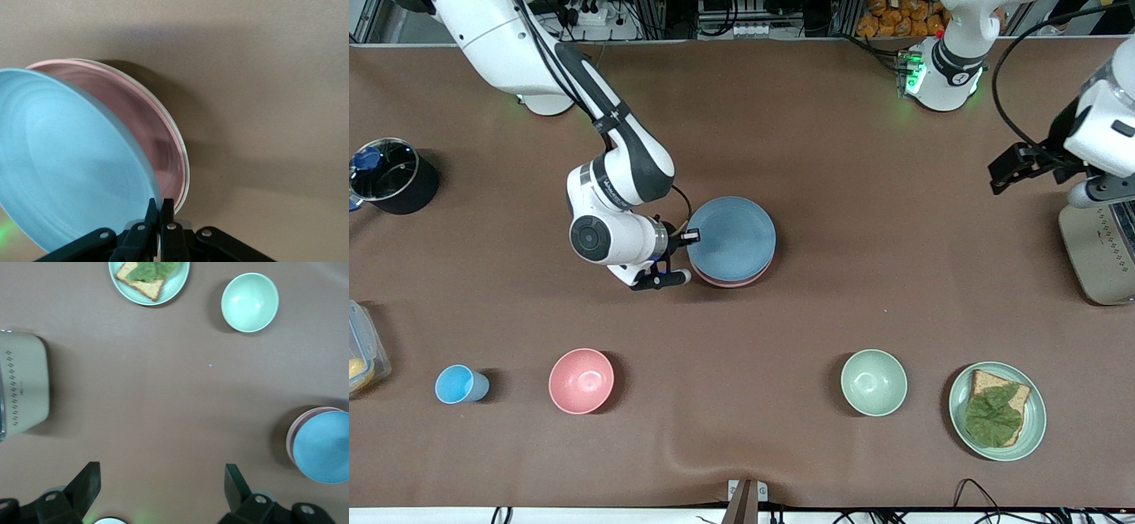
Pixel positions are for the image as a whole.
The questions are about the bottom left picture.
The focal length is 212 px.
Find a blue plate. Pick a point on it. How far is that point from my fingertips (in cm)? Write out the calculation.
Where the fingertips would meet: pixel (162, 475), depth ≈ 16.4 cm
Blue plate: pixel (324, 447), depth ≈ 58.1 cm
Forward = object depth − fingertip depth = 58.1 − 16.4 = 41.7 cm
Right of the fingertips ≈ 42.2 cm
Down from the fingertips ≈ 8.2 cm
Distance = √(forward² + right² + down²) = √(41.7² + 42.2² + 8.2²) = 59.9 cm
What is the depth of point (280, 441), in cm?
62.3
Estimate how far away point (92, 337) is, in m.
0.575
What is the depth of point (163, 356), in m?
0.582
